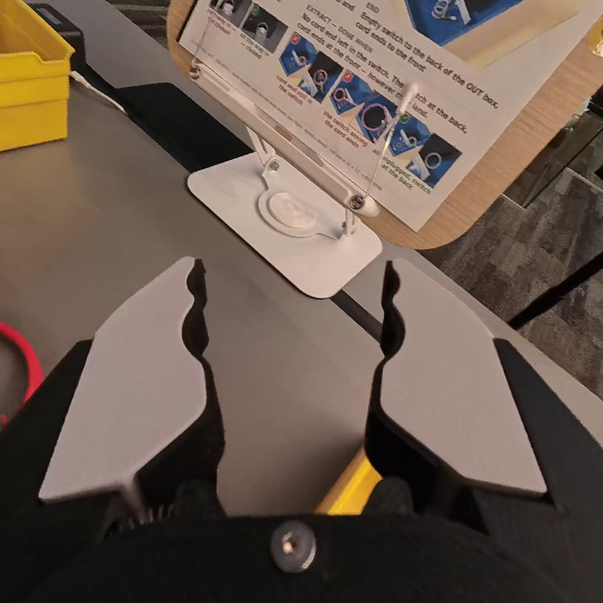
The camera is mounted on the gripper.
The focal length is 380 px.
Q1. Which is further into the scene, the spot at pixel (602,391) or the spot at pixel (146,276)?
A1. The spot at pixel (602,391), by depth.

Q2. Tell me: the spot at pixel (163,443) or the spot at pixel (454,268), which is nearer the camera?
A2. The spot at pixel (163,443) is nearer.

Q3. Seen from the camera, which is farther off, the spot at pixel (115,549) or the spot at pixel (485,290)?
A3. The spot at pixel (485,290) sits farther back.

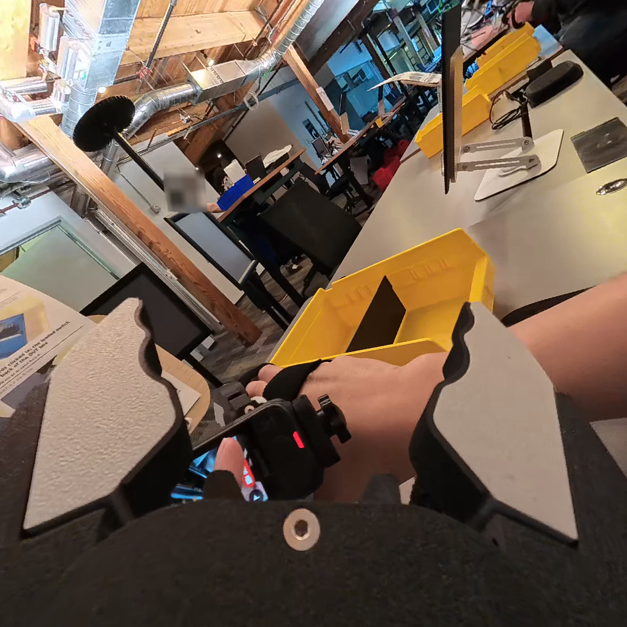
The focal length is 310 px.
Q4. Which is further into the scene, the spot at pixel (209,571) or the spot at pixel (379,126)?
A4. The spot at pixel (379,126), by depth.

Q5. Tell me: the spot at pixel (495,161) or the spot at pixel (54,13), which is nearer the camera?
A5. The spot at pixel (495,161) is nearer.

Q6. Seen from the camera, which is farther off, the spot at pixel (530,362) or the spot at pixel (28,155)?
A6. The spot at pixel (28,155) sits farther back.

